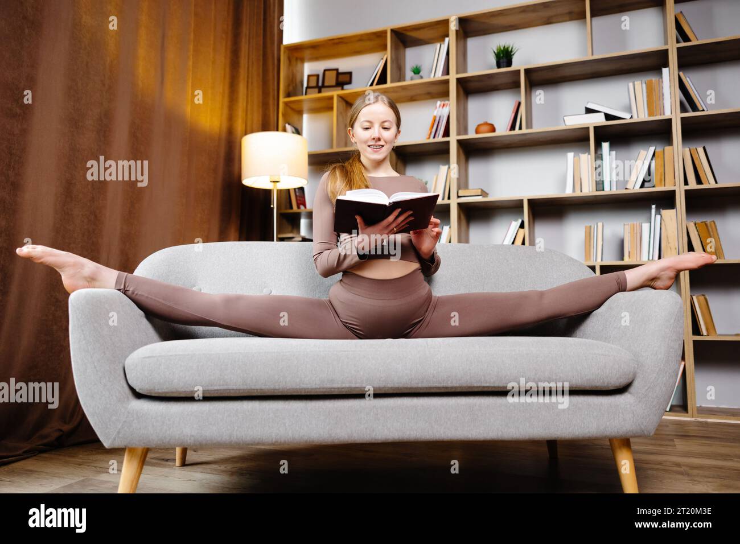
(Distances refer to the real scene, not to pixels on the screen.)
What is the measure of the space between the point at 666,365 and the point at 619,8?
267 centimetres

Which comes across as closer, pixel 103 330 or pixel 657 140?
pixel 103 330

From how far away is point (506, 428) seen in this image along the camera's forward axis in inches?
48.1

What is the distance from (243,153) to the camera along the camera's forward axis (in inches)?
120

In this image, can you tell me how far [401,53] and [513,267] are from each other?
225 cm

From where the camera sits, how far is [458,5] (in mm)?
3529

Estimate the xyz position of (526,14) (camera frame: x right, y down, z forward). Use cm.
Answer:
(93, -153, 320)

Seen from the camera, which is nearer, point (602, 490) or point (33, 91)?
point (602, 490)

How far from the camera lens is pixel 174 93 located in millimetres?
2752

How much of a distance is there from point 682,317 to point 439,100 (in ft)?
8.65

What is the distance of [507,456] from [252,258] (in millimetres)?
1104

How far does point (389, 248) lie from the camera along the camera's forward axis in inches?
58.1

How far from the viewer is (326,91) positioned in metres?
3.75

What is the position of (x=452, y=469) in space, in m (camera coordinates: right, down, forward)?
(0.26, 0.62, 1.67)

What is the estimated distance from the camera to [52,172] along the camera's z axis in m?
2.05

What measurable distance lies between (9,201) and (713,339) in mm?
3093

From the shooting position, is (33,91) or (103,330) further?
(33,91)

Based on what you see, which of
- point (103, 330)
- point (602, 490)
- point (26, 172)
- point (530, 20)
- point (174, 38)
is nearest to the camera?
point (103, 330)

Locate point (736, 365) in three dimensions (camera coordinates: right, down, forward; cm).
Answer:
(195, 49, 285)

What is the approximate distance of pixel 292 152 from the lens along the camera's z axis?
119 inches

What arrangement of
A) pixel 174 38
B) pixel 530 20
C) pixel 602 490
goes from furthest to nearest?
pixel 530 20, pixel 174 38, pixel 602 490

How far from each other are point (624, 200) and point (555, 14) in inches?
46.5

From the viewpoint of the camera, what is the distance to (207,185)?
2986 mm
